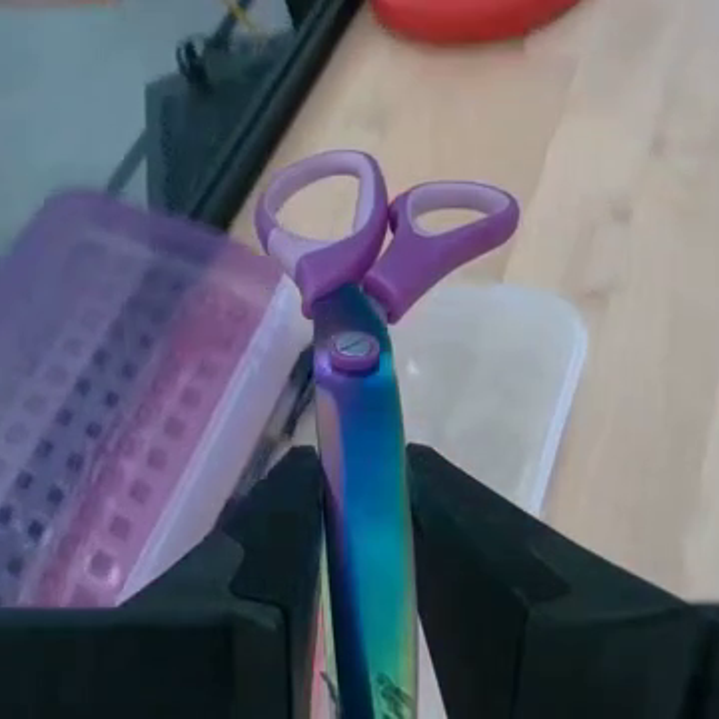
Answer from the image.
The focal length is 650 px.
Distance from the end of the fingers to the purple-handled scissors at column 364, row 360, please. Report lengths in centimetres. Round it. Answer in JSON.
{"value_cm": 2}
